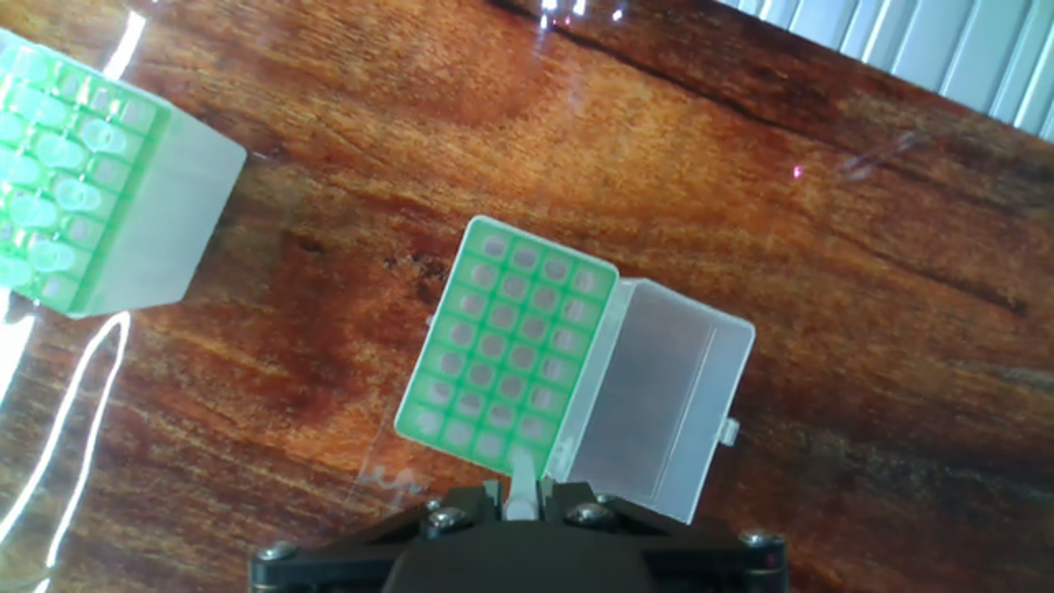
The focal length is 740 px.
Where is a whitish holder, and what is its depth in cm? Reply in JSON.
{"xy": [165, 214], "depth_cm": 44.0}
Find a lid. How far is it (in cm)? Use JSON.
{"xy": [661, 404], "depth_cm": 50.5}
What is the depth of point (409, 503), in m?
0.528
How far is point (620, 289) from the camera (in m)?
0.401
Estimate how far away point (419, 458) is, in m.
0.529
